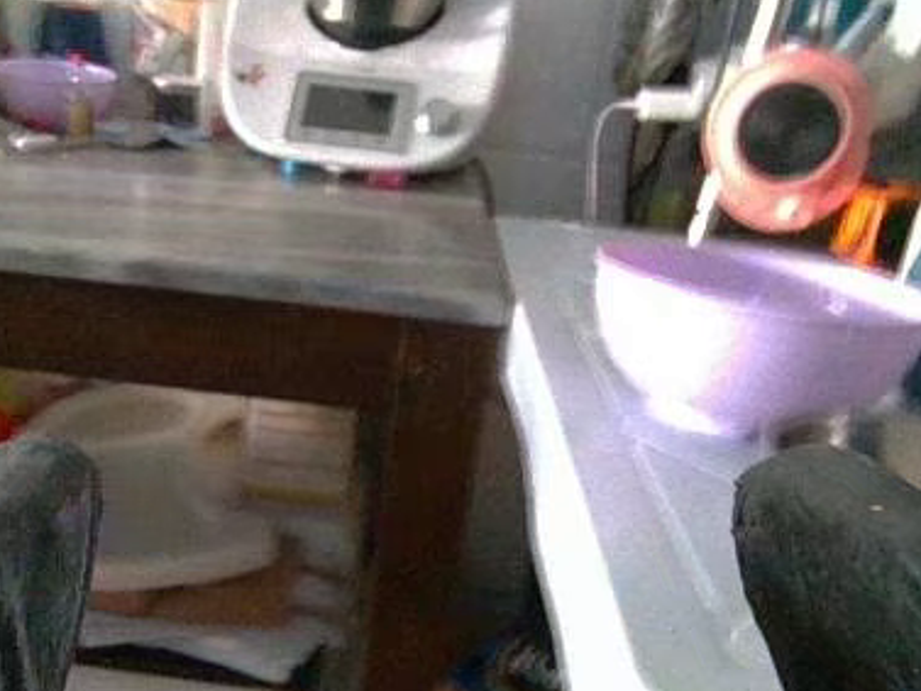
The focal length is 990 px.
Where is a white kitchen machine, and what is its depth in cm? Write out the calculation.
Pixel: (370, 20)
Opposite edges: (233, 0), (511, 16)
Size in pixels = √((511 - 233)² + (16 - 0)²) = 278 px
True size ≈ 28.3 cm
Distance from the camera = focal length × true size / size in pixels = 990 × 28.3 / 278 = 100.8 cm
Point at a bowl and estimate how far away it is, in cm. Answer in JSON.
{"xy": [738, 338], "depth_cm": 37.7}
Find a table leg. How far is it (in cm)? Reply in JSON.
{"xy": [445, 367], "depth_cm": 64.9}
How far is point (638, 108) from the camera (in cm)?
97.4
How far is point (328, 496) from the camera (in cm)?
124.0
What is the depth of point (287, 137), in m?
0.957
